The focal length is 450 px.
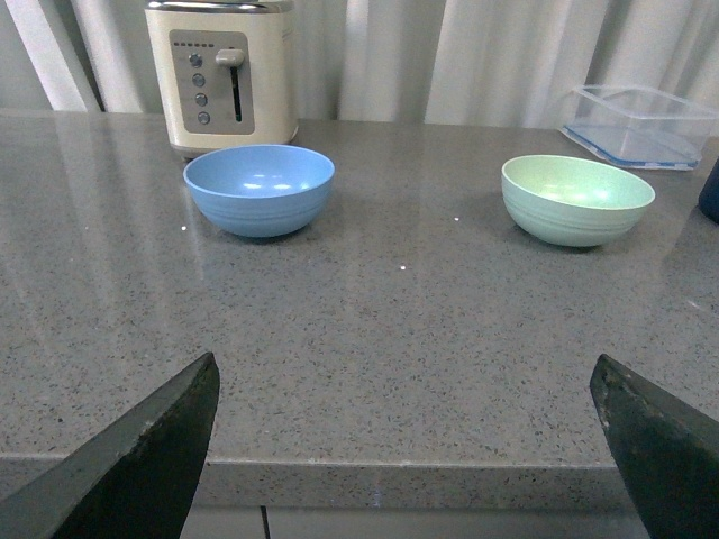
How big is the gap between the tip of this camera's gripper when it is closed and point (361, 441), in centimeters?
14.8

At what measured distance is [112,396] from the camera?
0.252m

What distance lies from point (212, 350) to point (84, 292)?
12.9cm

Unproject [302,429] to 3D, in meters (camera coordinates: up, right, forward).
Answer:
(-0.082, -0.030, 0.239)

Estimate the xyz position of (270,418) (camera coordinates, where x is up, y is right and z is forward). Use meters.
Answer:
(-0.078, -0.049, 0.245)

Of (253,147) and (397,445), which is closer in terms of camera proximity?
(397,445)

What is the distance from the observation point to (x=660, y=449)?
80mm

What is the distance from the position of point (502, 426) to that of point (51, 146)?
0.695m

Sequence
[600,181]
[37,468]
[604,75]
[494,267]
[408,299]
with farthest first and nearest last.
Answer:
[604,75] → [600,181] → [494,267] → [408,299] → [37,468]

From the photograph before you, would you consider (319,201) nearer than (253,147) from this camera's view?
Yes

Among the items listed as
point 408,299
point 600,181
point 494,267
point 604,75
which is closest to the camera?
point 408,299

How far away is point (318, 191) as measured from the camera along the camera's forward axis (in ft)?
1.255

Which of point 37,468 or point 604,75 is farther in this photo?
point 604,75

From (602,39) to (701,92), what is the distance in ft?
0.661

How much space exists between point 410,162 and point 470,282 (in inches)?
11.64

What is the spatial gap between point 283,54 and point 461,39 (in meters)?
0.345

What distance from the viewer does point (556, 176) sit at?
473mm

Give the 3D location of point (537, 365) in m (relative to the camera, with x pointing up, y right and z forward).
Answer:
(-0.057, 0.115, 0.287)

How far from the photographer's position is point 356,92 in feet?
2.537

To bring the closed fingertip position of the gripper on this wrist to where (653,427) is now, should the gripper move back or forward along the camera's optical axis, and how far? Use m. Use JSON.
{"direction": "back", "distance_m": 0.020}

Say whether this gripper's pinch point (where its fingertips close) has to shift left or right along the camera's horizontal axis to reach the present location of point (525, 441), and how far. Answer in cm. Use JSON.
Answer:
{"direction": "right", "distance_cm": 8.0}

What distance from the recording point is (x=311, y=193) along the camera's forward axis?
377 mm

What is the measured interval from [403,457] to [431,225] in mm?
272

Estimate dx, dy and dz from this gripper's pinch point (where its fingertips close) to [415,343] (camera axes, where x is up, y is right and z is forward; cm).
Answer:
(-2.3, 2.8, 19.9)

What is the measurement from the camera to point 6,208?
1.489 ft

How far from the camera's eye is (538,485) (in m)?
0.231

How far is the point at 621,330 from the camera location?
32.2 cm
